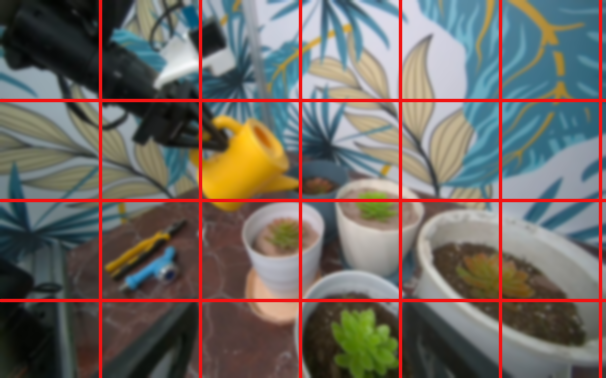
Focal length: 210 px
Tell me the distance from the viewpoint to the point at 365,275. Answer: ~258 millimetres
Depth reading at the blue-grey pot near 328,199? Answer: ~390 millimetres
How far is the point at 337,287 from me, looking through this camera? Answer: ~266 millimetres
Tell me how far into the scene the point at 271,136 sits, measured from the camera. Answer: ~368 millimetres
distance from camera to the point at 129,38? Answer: ~542 millimetres
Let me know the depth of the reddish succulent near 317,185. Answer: ~447 millimetres
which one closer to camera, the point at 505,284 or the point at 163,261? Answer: the point at 505,284
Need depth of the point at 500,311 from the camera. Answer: ~229 millimetres
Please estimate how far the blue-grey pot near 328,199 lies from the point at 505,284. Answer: ~246 millimetres
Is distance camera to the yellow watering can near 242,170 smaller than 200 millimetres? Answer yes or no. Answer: no
